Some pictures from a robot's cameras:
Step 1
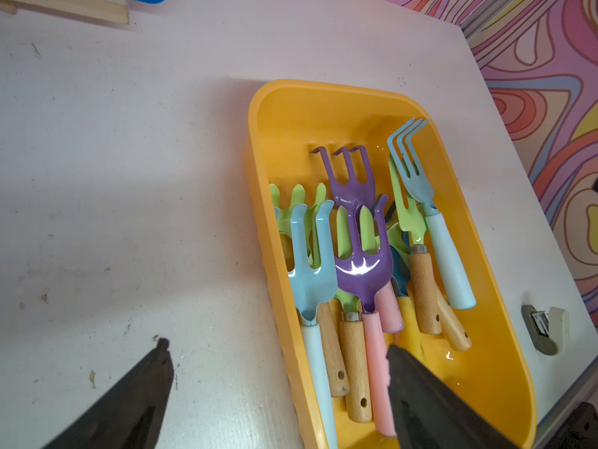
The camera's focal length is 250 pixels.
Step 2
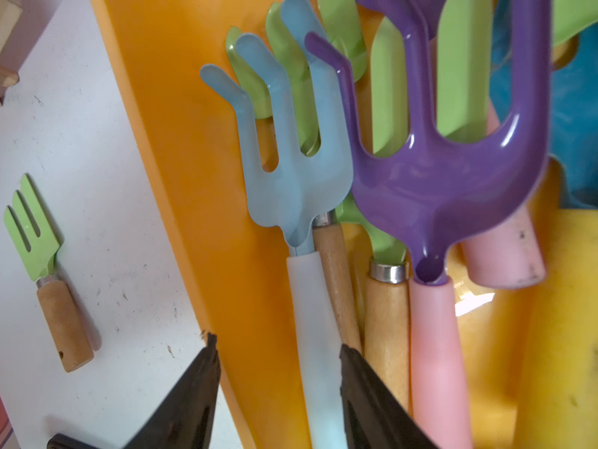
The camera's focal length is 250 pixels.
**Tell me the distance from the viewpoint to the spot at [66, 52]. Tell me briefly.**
Around 199mm.

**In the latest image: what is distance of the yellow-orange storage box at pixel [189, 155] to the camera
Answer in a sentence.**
It's 112mm away.

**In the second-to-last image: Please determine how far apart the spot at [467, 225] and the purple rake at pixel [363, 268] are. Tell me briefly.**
138mm

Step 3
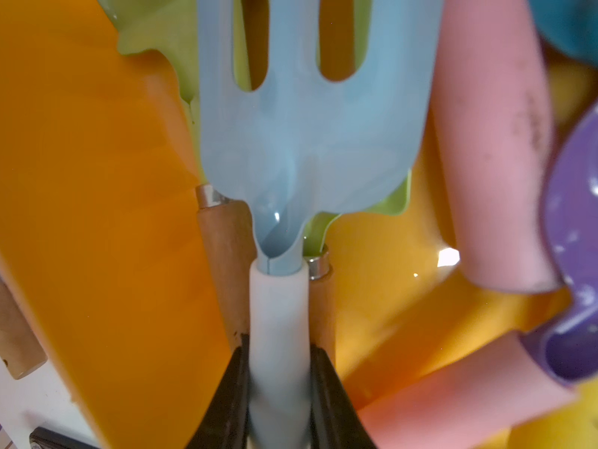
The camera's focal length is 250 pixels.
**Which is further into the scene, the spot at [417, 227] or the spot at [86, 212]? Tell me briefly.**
The spot at [417, 227], by depth.

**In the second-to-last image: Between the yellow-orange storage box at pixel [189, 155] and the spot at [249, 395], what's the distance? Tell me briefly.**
About 102mm, straight-line.

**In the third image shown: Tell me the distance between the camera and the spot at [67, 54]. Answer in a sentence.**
It's roughly 81mm from the lens.

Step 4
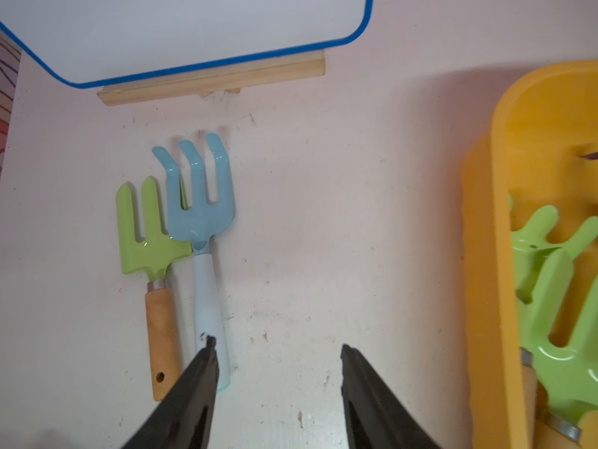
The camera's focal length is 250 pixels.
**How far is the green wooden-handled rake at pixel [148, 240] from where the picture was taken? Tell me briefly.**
Around 230mm.

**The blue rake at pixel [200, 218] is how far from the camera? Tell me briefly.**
232mm or so.

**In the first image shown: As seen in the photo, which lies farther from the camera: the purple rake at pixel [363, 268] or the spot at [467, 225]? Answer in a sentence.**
I'd go with the spot at [467, 225].

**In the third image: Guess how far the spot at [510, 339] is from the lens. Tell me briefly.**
Close to 84mm.

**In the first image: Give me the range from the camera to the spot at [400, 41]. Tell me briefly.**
Looks like 489mm.

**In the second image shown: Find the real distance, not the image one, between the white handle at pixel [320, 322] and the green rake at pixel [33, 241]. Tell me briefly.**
roughly 311mm

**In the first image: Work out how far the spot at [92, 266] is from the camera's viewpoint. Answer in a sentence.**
It's about 176mm away.

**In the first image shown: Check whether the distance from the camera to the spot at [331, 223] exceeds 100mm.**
yes

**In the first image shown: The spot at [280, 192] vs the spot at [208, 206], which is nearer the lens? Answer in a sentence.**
The spot at [208, 206] is nearer the lens.

